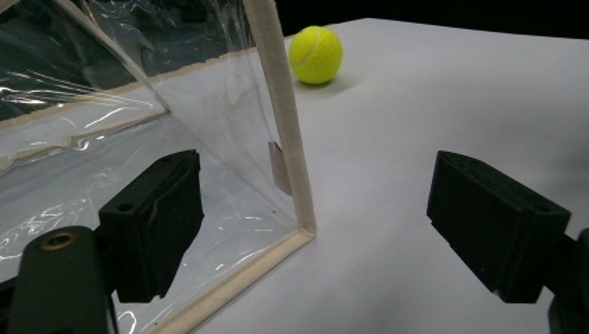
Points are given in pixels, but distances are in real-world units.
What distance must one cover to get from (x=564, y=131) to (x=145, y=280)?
342 millimetres

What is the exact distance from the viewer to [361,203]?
208mm

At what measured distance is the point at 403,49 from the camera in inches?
18.81

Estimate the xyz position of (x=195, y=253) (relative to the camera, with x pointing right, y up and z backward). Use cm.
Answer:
(-6.0, -5.2, -18.2)

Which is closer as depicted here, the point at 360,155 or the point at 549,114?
the point at 360,155

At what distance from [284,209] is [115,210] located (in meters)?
0.146

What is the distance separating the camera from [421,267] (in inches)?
6.53

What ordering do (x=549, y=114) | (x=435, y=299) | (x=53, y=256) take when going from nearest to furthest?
(x=53, y=256) → (x=435, y=299) → (x=549, y=114)

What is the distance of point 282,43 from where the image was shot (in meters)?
0.125

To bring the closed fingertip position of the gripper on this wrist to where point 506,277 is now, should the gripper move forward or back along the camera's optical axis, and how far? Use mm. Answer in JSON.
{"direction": "back", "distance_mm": 37}

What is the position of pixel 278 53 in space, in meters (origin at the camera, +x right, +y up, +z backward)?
(-0.007, 0.047, -0.125)

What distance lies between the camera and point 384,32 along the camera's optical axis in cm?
56.8

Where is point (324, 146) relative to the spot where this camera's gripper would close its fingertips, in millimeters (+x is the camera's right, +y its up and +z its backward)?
(16, 20, -157)

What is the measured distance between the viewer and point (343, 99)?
1.131ft

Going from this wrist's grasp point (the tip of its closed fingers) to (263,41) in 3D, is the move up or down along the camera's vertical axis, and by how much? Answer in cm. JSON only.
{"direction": "up", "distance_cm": 5.3}

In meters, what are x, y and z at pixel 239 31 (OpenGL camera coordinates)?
(-0.027, 0.066, -0.146)

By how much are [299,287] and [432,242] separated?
8.4 centimetres

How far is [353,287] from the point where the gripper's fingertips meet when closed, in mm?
81

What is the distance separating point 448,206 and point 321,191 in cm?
13.1

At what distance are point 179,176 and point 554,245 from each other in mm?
97

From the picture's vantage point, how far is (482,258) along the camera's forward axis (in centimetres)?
8.1

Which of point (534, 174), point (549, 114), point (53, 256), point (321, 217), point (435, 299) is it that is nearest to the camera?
point (53, 256)

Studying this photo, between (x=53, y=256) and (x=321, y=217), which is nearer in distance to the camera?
(x=53, y=256)

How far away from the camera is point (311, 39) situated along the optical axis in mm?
342

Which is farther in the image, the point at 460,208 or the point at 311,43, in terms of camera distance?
the point at 311,43

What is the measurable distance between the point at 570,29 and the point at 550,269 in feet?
2.437

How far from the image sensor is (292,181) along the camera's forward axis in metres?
0.168
